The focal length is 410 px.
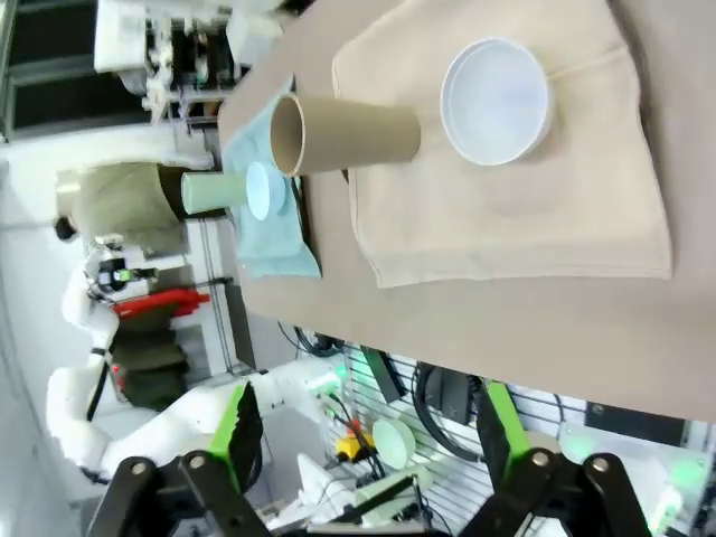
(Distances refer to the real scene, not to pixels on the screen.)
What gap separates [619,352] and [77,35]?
203.10 inches

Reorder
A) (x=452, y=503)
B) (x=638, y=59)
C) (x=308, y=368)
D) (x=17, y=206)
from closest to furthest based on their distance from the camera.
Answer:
(x=638, y=59), (x=452, y=503), (x=308, y=368), (x=17, y=206)

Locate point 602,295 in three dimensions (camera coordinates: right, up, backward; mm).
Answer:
(219, -18, -322)

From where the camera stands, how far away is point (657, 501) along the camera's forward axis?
1.150 ft

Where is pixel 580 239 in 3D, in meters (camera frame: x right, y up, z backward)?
(0.189, 0.031, -0.313)

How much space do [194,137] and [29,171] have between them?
194.5 cm

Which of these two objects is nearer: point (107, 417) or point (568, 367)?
point (568, 367)

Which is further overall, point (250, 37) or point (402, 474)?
point (250, 37)

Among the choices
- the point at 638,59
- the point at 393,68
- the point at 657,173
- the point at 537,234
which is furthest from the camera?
the point at 393,68

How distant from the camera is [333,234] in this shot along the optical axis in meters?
0.672

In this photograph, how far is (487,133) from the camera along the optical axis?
35.6cm

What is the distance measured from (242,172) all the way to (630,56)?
31.09 inches

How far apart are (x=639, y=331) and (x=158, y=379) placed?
4207 mm

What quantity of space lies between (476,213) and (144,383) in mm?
4101

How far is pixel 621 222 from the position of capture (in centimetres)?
27.9

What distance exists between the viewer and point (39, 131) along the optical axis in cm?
314.0

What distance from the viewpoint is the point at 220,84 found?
2.933m

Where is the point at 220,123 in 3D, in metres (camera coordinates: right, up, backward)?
(-0.396, 0.435, -1.059)

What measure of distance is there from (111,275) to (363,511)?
81.6 centimetres

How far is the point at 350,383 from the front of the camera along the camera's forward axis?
3.312ft

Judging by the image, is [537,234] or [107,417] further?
[107,417]

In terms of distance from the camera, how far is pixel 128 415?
389.6 centimetres

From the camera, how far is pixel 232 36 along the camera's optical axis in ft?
7.988
